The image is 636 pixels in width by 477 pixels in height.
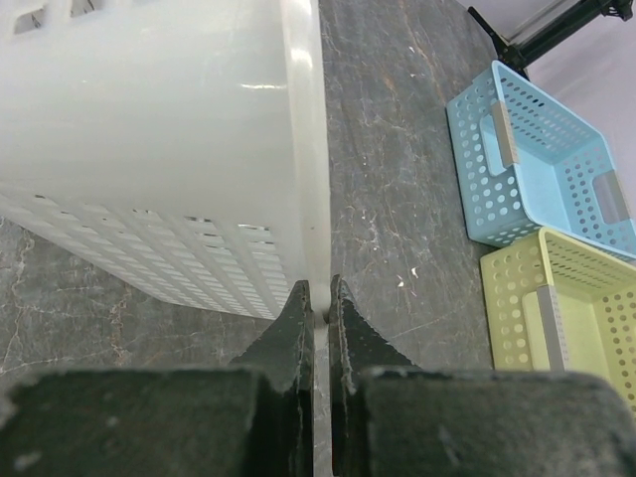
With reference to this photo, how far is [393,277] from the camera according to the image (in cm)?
40.0

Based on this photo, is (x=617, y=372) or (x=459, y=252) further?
(x=617, y=372)

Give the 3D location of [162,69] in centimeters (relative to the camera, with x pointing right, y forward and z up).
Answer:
(-3.0, 8.4, 3.3)

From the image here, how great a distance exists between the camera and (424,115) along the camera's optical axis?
522mm

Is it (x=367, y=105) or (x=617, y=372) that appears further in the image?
(x=617, y=372)

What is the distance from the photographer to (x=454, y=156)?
0.526 meters

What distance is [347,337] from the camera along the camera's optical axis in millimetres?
93

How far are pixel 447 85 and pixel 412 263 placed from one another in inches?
11.64

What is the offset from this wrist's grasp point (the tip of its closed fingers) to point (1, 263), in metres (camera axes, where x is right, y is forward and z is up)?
(-0.171, 0.083, 0.004)

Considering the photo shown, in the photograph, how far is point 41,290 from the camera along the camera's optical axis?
0.783 feet

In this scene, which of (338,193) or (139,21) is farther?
(338,193)

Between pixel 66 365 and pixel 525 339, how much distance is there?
38.5 cm

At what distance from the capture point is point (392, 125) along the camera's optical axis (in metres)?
0.478

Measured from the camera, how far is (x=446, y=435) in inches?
1.21

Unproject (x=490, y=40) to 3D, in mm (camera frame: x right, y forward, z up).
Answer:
(294, 721, 337)

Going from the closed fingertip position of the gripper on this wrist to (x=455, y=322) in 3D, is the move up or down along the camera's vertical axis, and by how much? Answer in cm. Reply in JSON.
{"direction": "down", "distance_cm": 6.8}

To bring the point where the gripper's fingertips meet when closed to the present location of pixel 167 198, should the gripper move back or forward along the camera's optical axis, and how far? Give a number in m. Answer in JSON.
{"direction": "back", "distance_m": 0.034}

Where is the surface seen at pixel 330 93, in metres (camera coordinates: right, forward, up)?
(0.013, 0.434, 0.146)

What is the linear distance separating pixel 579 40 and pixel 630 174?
0.278m

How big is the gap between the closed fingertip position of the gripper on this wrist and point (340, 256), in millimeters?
223

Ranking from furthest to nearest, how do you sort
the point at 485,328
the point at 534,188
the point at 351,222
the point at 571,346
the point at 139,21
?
the point at 534,188 → the point at 571,346 → the point at 485,328 → the point at 351,222 → the point at 139,21

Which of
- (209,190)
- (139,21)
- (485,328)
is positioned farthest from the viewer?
(485,328)

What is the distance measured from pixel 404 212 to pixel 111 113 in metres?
0.375

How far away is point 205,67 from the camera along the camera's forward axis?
3.23 inches

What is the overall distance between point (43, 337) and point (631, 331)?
670 millimetres

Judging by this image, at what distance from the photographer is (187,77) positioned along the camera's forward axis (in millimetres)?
84

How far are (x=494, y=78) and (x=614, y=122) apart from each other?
0.325 meters
